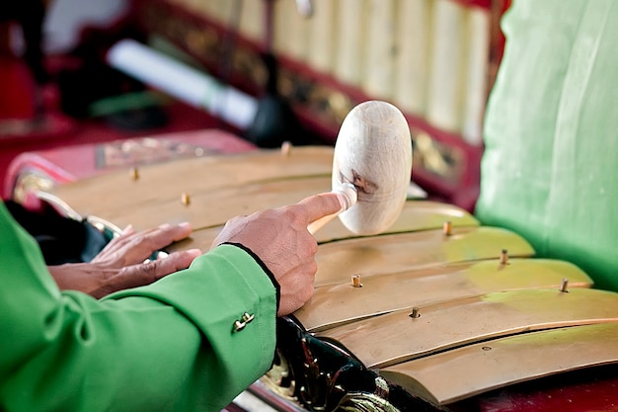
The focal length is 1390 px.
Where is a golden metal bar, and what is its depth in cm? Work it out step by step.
Position in the image: (430, 288)
Endpoints: (294, 315), (579, 268)
Span in the image = sqrt((579 - 294)^2 + (315 - 268)^2) = 289 px
True span ≈ 28.2 cm
Distance from the camera = focal length * true span / span in the image = 1390 * 28.2 / 289 = 135.6 cm
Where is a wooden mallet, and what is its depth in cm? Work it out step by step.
Position in the image: (371, 168)
Endpoints: (360, 234), (381, 101)
Span in the image = sqrt((381 - 360)^2 + (234 - 101)^2) = 135 px
True span ≈ 13.4 cm
Distance from the camera = focal length * true span / span in the image = 1390 * 13.4 / 135 = 138.0 cm
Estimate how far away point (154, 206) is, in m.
1.576
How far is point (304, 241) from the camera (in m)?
1.319
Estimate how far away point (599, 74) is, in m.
1.443
